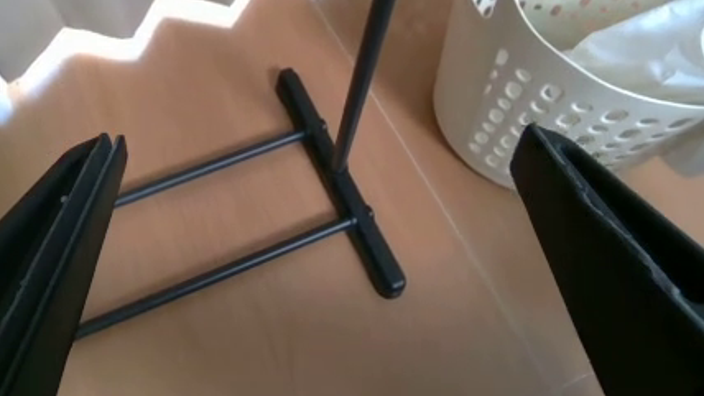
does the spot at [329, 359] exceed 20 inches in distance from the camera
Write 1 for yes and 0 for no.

1

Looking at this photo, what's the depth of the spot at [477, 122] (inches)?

29.7 inches

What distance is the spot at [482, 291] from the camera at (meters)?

0.799 meters

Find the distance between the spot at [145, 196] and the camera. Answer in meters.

0.772 meters

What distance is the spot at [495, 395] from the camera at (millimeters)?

744 millimeters

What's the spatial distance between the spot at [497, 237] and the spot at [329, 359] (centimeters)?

30.9 centimeters

